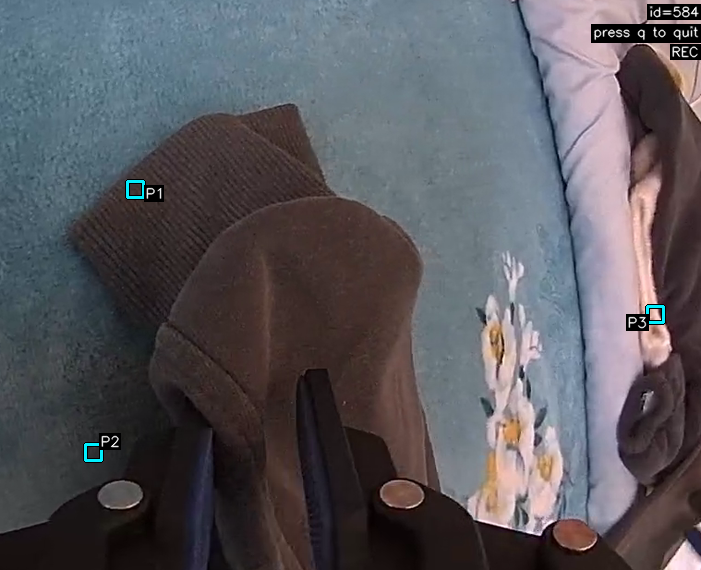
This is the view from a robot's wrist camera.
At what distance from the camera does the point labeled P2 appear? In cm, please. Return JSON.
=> {"estimate_cm": 14.2}
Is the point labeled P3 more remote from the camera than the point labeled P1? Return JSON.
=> {"estimate": true}
